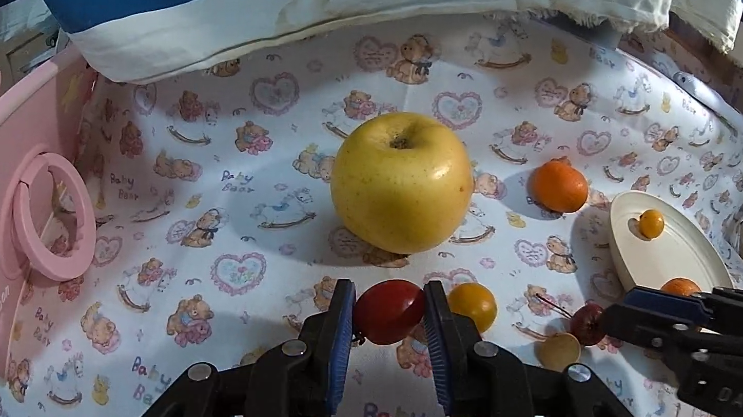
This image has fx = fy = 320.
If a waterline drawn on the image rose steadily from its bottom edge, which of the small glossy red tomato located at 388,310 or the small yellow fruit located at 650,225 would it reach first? The small glossy red tomato.
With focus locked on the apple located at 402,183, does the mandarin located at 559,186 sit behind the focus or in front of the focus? Behind the focus.
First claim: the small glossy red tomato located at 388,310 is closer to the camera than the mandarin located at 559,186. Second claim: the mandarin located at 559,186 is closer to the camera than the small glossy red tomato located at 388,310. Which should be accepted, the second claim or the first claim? The first claim.
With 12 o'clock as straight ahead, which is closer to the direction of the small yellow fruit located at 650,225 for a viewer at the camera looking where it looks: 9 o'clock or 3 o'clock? 3 o'clock.
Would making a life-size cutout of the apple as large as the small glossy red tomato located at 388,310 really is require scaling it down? Yes.
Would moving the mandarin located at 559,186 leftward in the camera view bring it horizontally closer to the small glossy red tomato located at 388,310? Yes.
